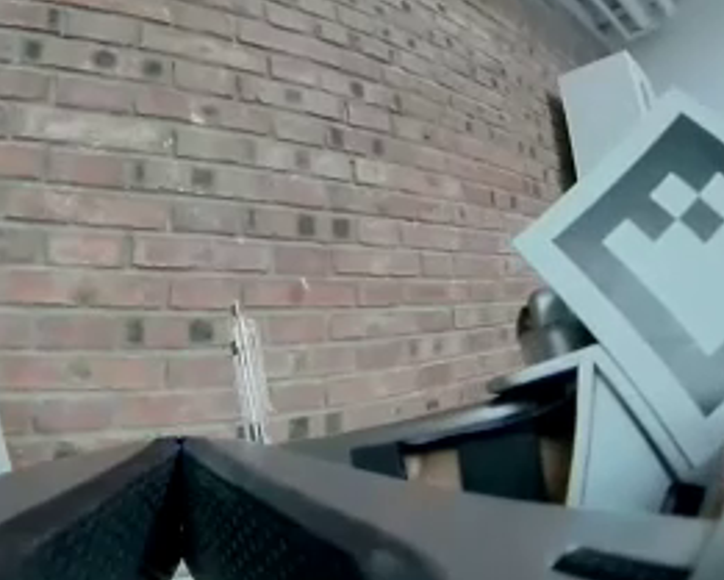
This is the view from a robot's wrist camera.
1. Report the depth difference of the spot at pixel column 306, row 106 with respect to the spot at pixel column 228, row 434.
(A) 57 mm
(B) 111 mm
(B) 111 mm
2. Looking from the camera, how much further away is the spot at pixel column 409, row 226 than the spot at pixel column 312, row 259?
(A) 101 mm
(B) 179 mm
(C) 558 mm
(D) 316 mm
(B) 179 mm
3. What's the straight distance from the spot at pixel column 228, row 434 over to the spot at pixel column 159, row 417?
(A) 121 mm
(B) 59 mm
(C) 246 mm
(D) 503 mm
(A) 121 mm
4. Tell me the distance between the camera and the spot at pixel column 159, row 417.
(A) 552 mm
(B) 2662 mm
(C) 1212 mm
(A) 552 mm
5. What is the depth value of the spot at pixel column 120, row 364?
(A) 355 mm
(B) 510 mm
(B) 510 mm
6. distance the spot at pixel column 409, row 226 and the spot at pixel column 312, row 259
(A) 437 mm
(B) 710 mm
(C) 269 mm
(C) 269 mm
